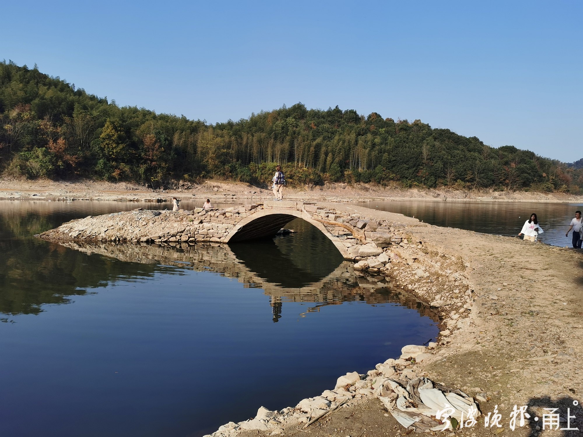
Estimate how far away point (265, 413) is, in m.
5.520
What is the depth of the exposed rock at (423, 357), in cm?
722.7
